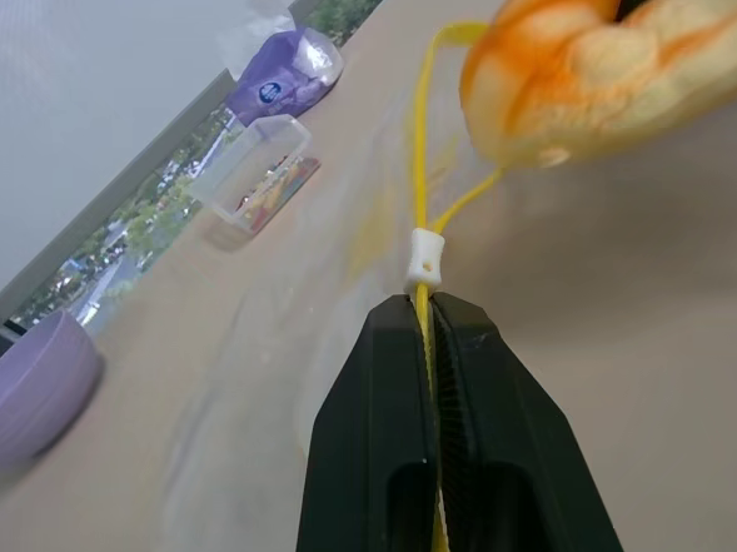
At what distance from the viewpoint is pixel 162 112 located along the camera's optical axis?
627 millimetres

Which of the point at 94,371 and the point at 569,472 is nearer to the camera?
the point at 569,472

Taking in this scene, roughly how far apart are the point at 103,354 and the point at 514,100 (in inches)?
15.56

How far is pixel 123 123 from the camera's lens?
1.987 ft

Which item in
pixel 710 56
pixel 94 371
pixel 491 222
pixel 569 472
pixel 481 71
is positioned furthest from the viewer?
pixel 94 371

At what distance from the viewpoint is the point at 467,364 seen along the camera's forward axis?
7.1cm

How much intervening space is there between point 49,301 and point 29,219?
0.332 ft

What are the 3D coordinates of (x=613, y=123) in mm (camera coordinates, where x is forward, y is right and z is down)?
(92, 46, -29)

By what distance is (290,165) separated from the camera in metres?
0.391

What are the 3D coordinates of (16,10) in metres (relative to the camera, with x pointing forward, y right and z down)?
(0.533, -0.383, -0.290)

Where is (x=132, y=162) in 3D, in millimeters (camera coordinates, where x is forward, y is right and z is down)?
(619, -297, -143)

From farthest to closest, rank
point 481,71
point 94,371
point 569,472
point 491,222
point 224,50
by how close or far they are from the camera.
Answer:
point 224,50
point 94,371
point 491,222
point 481,71
point 569,472

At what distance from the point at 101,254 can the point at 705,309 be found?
2.158ft

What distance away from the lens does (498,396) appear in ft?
0.219

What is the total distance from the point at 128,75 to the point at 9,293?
293 millimetres

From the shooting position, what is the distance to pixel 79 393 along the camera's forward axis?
0.343 meters

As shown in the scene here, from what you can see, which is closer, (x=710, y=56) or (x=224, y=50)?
(x=710, y=56)

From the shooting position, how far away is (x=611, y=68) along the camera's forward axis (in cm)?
9.1

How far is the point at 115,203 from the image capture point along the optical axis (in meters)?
0.617

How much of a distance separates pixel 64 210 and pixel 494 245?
578 millimetres

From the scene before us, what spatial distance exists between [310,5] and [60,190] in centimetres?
41.4

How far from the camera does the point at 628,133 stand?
0.093 m
